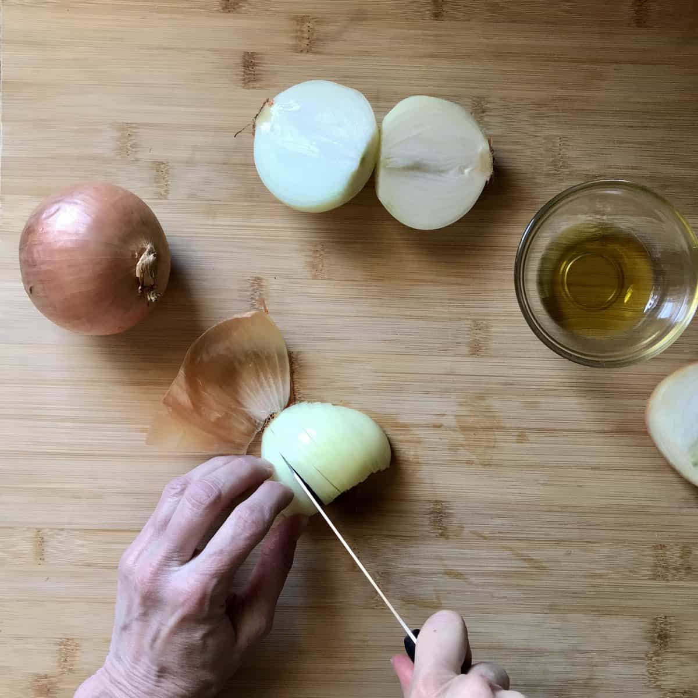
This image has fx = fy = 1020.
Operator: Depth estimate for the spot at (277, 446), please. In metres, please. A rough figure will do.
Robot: The depth is 0.58 meters.
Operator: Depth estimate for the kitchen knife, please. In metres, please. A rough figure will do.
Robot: The depth is 0.56 meters.
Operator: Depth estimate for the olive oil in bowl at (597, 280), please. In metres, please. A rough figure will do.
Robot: The depth is 0.58 meters.
